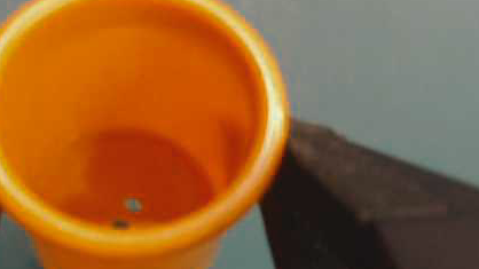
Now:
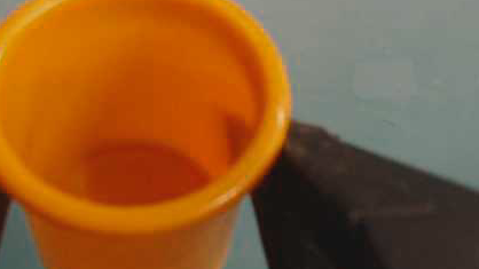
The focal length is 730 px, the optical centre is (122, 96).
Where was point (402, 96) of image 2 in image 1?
out of view
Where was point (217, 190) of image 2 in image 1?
moved
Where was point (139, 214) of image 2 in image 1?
moved
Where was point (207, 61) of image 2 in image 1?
moved
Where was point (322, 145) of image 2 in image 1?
on the gripper
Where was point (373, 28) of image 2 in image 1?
[468, 170]
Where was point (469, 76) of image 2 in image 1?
out of view
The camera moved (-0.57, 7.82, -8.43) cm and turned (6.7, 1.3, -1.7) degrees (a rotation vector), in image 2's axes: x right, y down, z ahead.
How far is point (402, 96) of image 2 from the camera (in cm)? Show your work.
Match in image 1: out of view, so can't triangulate
Estimated depth ≈ 28.3 cm
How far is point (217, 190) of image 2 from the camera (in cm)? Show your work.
Match in image 1: it moved, so can't triangulate
Estimated depth ≈ 11.2 cm
